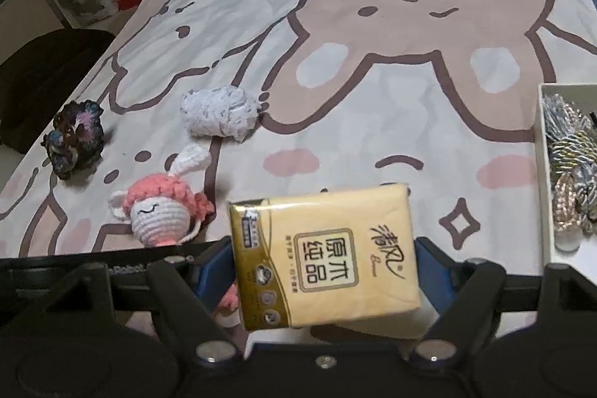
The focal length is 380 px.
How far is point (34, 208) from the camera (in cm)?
33.4
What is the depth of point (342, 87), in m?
0.336
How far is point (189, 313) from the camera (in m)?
0.066
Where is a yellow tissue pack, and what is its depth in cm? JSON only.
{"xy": [327, 257], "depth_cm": 12.1}
